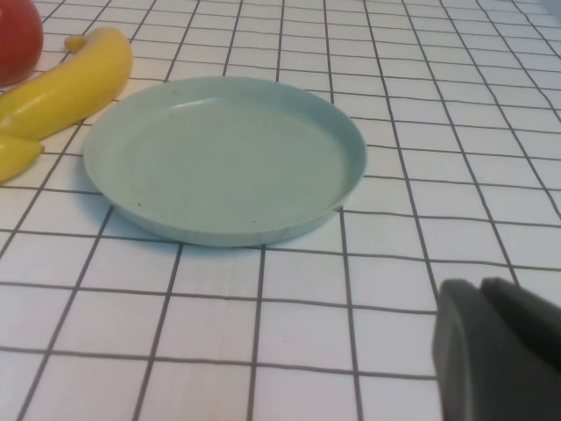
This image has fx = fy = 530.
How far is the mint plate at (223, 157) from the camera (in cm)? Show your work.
Real size ≈ 18.7 cm
Edges: (83, 157), (364, 166)
Size in the image = sqrt((364 - 83)^2 + (166 - 157)^2) = 281 px
Distance = focal length * real size / size in the image = 530 * 18.7 / 281 = 35.3 cm
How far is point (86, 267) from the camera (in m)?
0.299
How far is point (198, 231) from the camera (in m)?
0.302
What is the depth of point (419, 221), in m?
0.346
